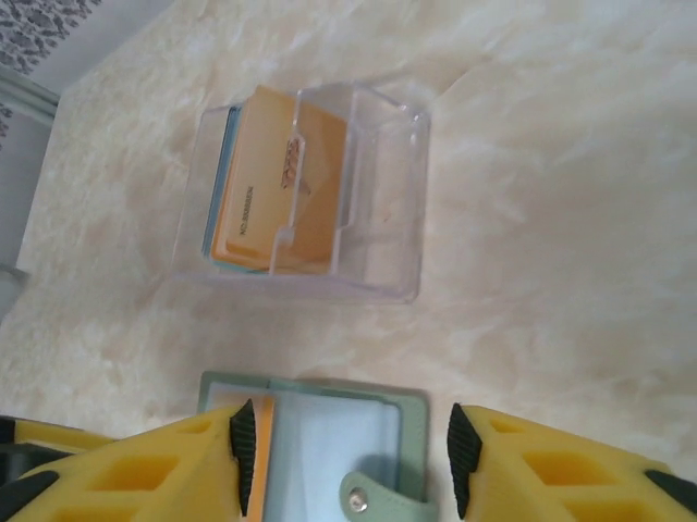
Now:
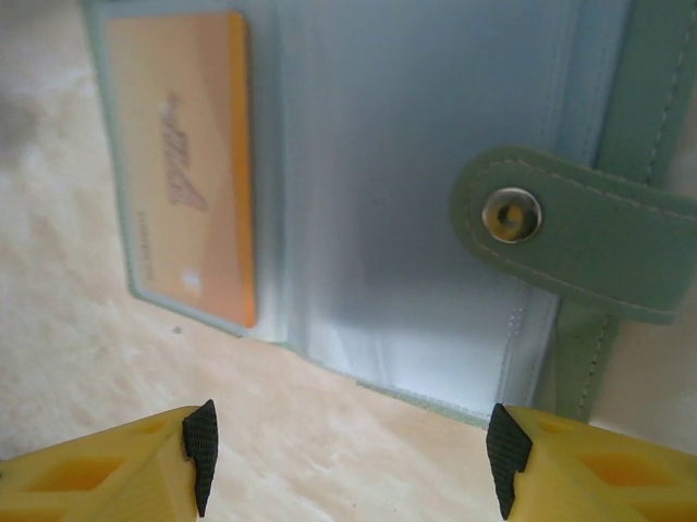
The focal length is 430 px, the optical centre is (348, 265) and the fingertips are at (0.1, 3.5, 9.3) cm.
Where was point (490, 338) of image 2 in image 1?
out of view
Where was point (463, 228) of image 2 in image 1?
[342, 501]
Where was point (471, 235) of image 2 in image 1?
[344, 507]
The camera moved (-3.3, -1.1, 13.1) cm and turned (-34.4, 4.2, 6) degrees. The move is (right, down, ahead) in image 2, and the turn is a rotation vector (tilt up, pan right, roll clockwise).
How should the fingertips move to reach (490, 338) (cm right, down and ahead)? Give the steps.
In image 1: out of view, so can't triangulate
Depth by eye ≈ 9.8 cm
Right of the camera = (x - centre x) × depth / focal length = (490 - 348) × 9.8 / 430 = 3.2 cm
Down from the camera = (y - centre y) × depth / focal length = (338 - 265) × 9.8 / 430 = 1.7 cm
Offset = (right, down, depth) - fingertips = (3.2, 1.7, 9.8) - (0.1, 3.5, 9.3) = (3.1, -1.8, 0.5) cm
Is that point where the fingertips would close? maybe
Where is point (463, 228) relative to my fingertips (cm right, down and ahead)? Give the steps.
In image 1: (342, 501)
Lens distortion: small
Without the rotation = (342, 501) rotated by (34.4, -4.2, -6) degrees = (321, 224)
Disparity in x = 321 - 463 = -142 px
Pixels from centre = 321 - 348 = -27 px
Depth = (focal length × move right - pixels from centre × move ahead) / disparity = (430 × (-3.3) - (-27) × 13.1) / (-142) = (-1419 - (-353.7)) / (-142) = -1065.3 / (-142) = 7.5 cm
Right of the camera = (x - centre x) × depth / focal length = (463 - 348) × 7.5 / 430 = 2.0 cm
Down from the camera = (y - centre y) × depth / focal length = (228 - 265) × 7.5 / 430 = -0.6 cm
Offset = (right, down, depth) - fingertips = (2.0, -0.6, 7.5) - (0.1, 3.5, 9.3) = (1.9, -4.1, -1.8) cm
Is that point where the fingertips would close? no
